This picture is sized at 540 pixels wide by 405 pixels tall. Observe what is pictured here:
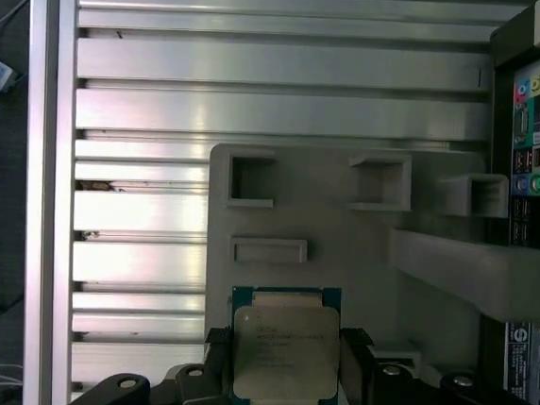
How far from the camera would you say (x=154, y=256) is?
0.954 feet

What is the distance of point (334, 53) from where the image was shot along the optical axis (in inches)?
11.61

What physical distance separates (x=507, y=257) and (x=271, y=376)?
109mm

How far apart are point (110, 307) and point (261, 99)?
202 millimetres

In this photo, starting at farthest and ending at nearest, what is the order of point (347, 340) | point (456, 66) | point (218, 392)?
point (456, 66), point (347, 340), point (218, 392)

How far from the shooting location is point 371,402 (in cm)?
10.4

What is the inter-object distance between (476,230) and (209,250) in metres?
0.210

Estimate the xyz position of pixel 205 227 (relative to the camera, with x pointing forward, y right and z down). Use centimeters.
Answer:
(29.2, -5.1, 2.0)

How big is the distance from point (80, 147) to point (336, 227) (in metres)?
0.208

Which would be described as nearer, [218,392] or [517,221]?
[218,392]

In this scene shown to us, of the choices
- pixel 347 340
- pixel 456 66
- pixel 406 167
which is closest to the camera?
pixel 347 340

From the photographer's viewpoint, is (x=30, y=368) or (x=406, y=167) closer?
(x=406, y=167)

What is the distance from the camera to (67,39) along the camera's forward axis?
28.4 centimetres

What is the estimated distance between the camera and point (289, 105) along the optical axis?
0.294 m

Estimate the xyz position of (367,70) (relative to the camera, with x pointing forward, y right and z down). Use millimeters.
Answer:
(296, 78, -105)

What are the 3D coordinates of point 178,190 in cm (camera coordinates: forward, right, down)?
(29.2, -7.2, -1.0)

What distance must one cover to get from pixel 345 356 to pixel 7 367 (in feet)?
4.365

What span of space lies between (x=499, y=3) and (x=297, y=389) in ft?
1.082

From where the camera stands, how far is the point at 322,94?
0.296 m

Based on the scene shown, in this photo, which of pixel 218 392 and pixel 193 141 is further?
pixel 193 141

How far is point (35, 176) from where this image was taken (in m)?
0.284

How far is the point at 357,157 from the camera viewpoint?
0.877 feet

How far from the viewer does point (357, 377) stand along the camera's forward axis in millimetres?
121
